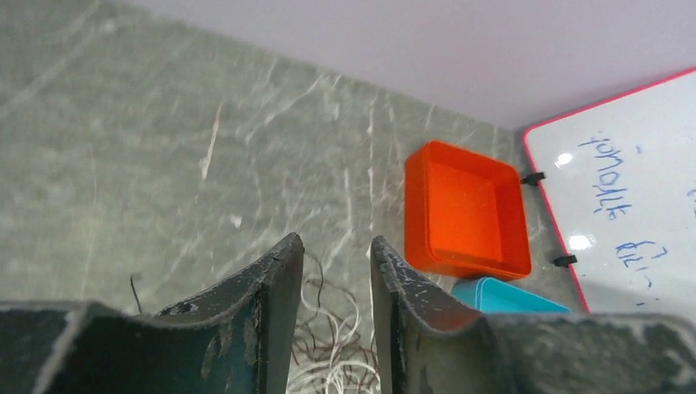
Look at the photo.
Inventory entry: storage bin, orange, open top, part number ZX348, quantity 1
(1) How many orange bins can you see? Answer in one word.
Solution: One
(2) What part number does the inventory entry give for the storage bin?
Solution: The part number given is ZX348.
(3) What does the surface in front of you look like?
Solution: It is a grey, marble-patterned surface with pale veins.
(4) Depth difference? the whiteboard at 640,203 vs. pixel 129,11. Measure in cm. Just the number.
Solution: 10.7
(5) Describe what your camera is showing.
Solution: A black two-fingered gripper is over a grey marbled surface, with some loose strands between its fingers, an orange bin and a blue container to the right, and a whiteboard with handwriting on it.
